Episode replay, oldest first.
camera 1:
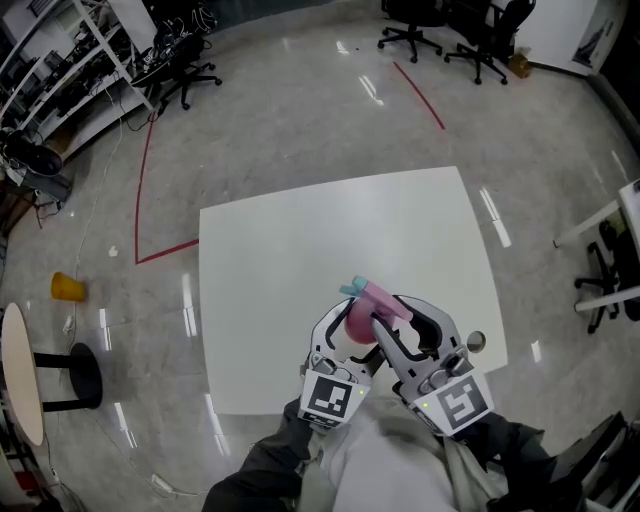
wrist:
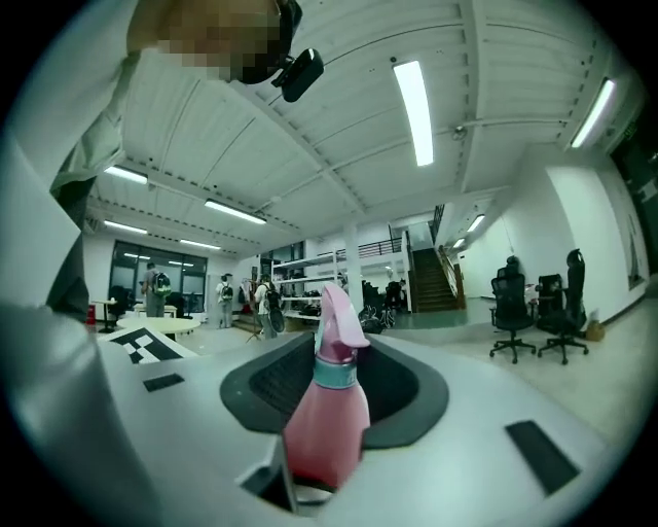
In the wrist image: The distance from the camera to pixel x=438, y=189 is 8.1 feet.
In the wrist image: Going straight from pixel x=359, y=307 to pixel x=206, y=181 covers 11.3 feet.
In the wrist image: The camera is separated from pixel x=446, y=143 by 4.9 feet.
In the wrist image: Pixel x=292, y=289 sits 12.7 feet from the camera.
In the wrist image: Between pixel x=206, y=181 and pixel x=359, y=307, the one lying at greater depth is pixel x=359, y=307.
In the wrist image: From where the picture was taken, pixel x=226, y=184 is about 6.8 feet away.
